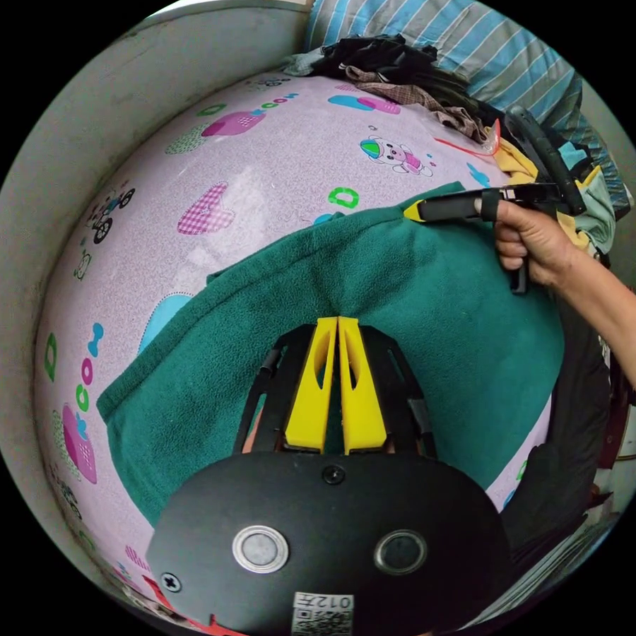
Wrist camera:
Need depth of the spot at pixel (242, 457) from the camera. 49 mm
i need the depth for the spot at pixel (428, 360) 161 mm
Can you see whether the spot at pixel (392, 475) or the spot at pixel (483, 234) is farther from the camera? The spot at pixel (483, 234)
Is the spot at pixel (465, 451) nearer than 100 mm to the camera or not? No
i need the depth for the spot at pixel (351, 271) 180 mm
depth of the spot at pixel (491, 412) 152 mm
